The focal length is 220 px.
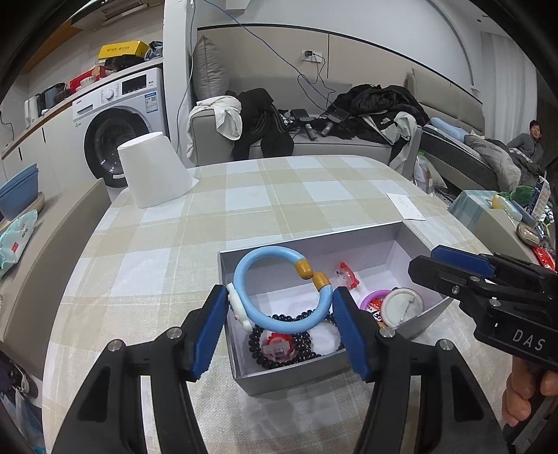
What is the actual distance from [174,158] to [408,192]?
0.48 meters

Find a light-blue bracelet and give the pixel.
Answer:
(244, 279)

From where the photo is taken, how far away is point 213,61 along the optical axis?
842mm

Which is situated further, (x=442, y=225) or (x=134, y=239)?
(x=442, y=225)

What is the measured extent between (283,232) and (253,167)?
244mm

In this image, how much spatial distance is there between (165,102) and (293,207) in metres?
1.04

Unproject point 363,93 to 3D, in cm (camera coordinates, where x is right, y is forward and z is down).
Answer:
(53.7, 104.9, -91.5)

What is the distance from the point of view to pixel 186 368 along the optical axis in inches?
2.33

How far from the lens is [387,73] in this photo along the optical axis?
133.1 centimetres

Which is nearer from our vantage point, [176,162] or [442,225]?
[442,225]

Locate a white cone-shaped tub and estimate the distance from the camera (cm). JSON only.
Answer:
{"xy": [153, 171], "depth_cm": 30.6}

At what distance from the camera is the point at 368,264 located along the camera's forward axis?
223 millimetres

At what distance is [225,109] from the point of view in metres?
0.79

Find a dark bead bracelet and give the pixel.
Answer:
(258,349)

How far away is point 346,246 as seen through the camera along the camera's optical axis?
195mm

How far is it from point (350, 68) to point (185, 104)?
4.436 ft

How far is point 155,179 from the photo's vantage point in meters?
0.31

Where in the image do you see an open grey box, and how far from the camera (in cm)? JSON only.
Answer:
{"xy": [314, 238], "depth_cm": 18.2}

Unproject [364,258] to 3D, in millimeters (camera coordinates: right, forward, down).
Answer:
(92, 215, 21)

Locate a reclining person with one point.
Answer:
[523, 147]

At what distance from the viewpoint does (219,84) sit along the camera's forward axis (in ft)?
3.13

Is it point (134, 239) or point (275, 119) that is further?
point (275, 119)

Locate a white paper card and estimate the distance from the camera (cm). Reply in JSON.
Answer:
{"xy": [406, 206], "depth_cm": 34.4}
